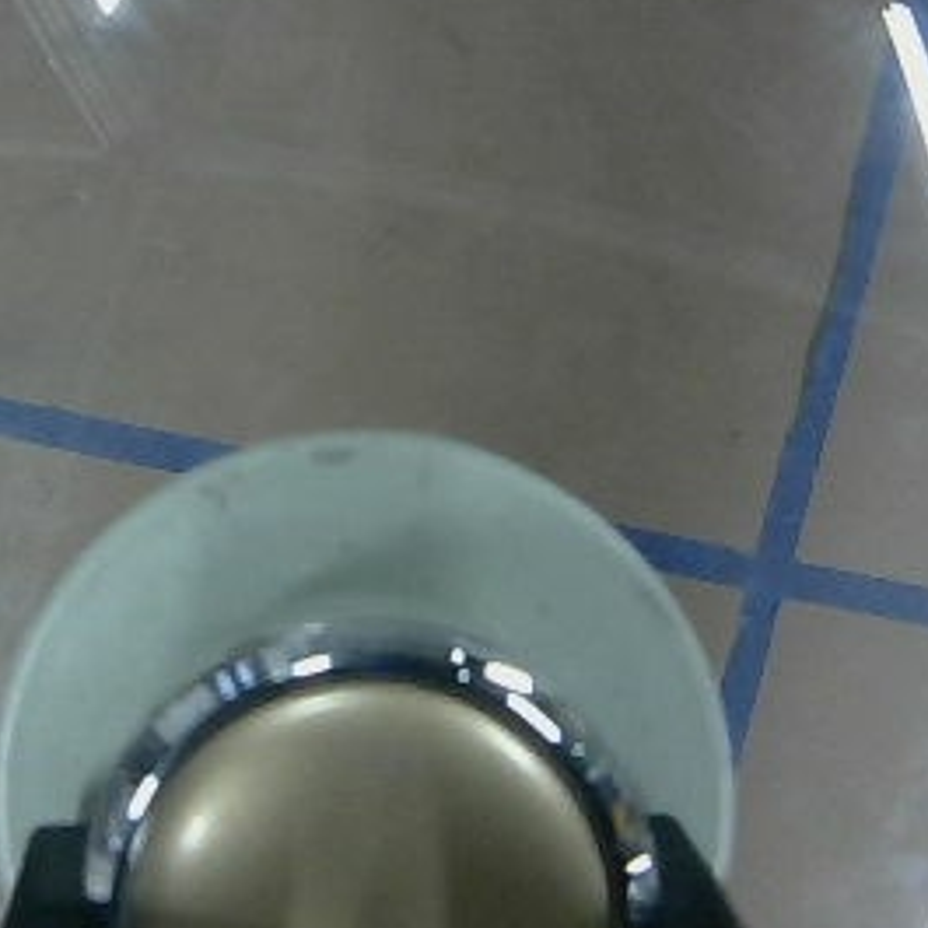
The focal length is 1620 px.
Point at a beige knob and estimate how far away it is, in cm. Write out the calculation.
Location: (365, 898)
Endpoints: (127, 915), (611, 915)
Size in the image = 611 - 127 = 484 px
True size: about 4.1 cm
Distance from the camera = focal length * true size / size in the image = 1620 * 4.1 / 484 = 13.7 cm
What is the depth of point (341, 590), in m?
0.166
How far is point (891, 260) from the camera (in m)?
0.402
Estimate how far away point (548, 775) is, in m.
0.138
